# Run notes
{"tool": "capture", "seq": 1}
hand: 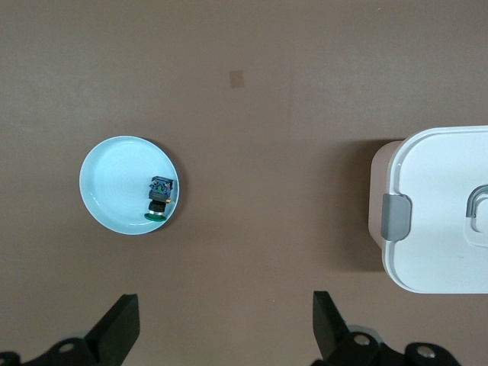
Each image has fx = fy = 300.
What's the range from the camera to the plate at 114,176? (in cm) Around 56.0 cm.
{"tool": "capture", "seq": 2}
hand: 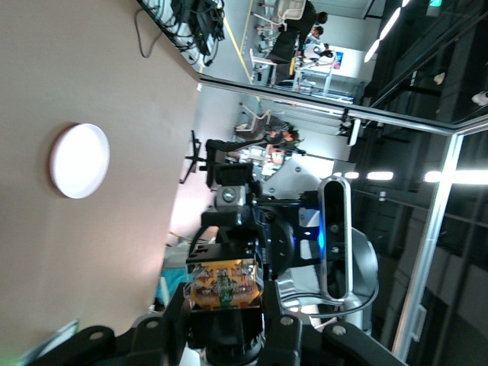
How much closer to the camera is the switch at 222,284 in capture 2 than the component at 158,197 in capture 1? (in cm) 39.0 cm.
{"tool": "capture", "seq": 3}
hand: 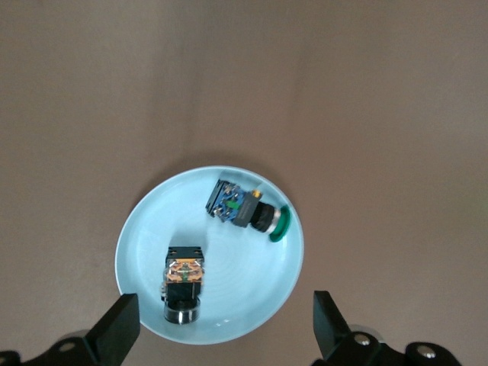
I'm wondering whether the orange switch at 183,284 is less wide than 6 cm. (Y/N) Y.
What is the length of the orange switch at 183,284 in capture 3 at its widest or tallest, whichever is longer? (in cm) Around 6.9 cm.
